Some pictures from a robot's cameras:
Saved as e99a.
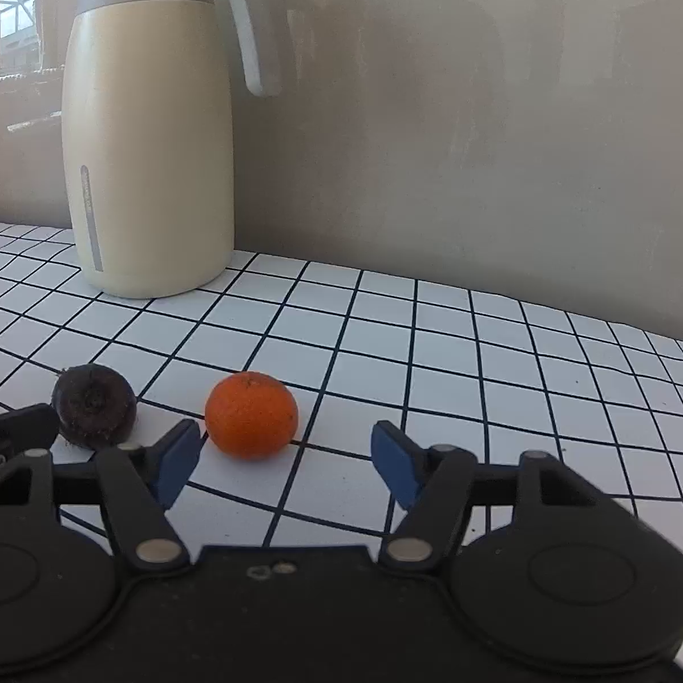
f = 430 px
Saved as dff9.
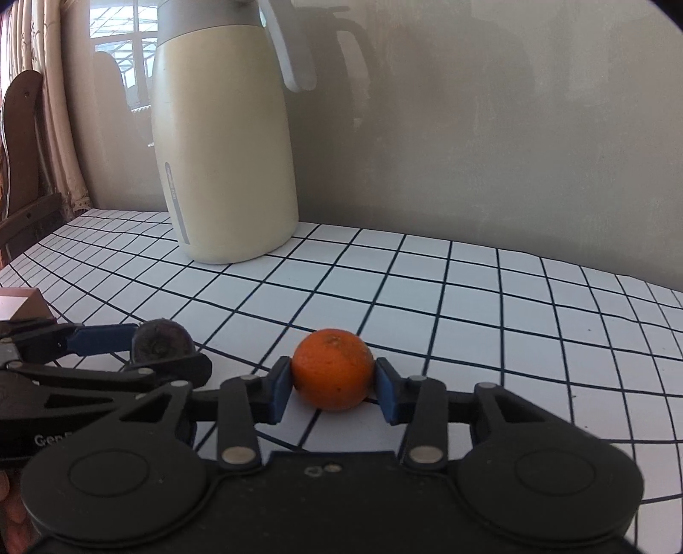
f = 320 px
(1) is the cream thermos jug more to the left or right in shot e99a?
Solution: left
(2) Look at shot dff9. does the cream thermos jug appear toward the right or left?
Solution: left
